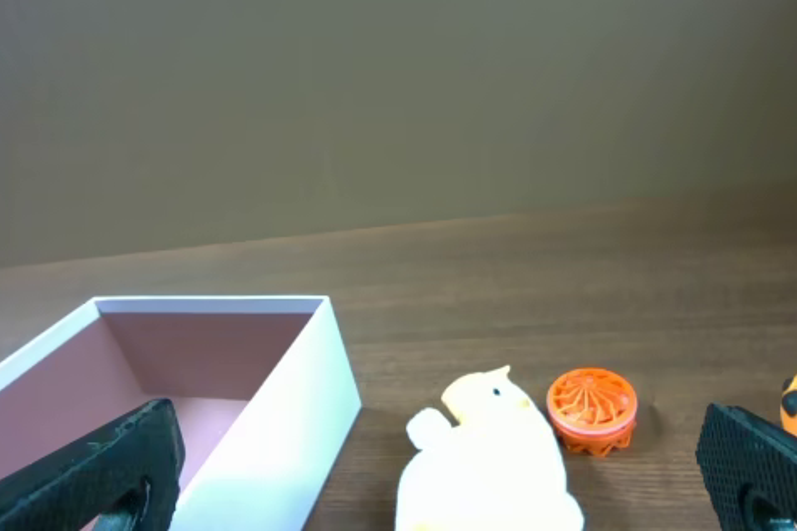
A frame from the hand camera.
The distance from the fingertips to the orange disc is 247 mm.
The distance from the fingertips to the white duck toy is 170 mm.
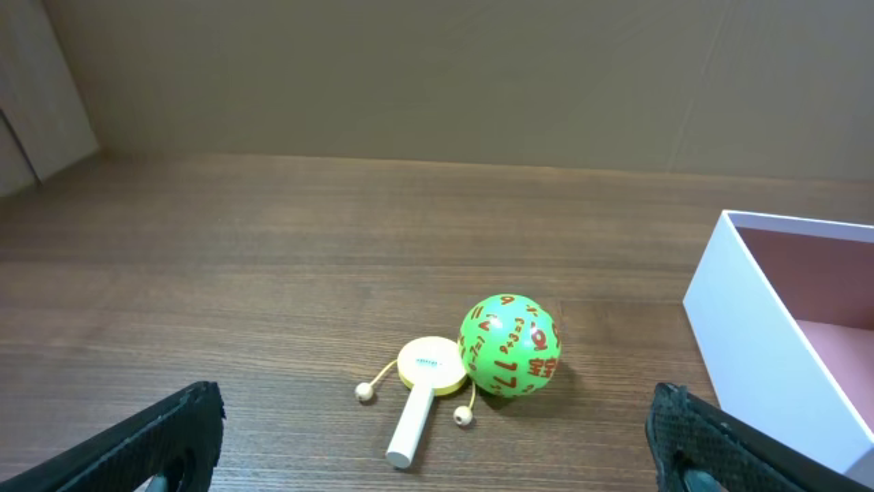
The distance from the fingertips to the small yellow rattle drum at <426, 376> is 210 mm.
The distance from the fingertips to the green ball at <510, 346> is 174 mm.
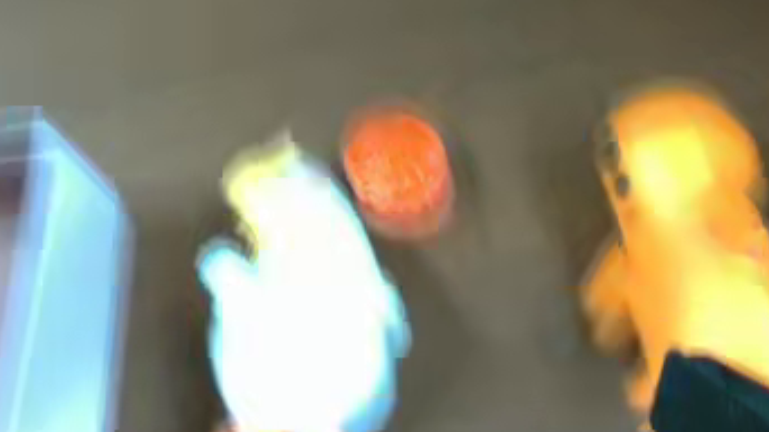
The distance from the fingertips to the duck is 216 mm.
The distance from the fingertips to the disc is 273 mm.
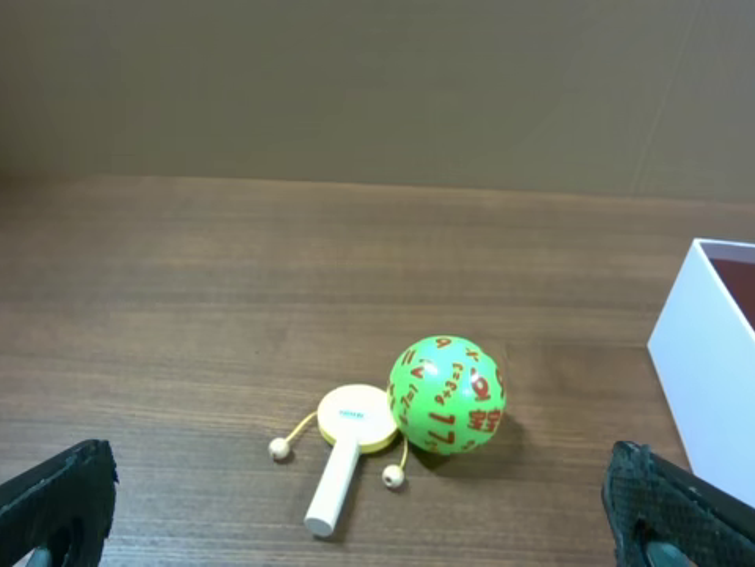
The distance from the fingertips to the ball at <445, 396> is 173 mm.
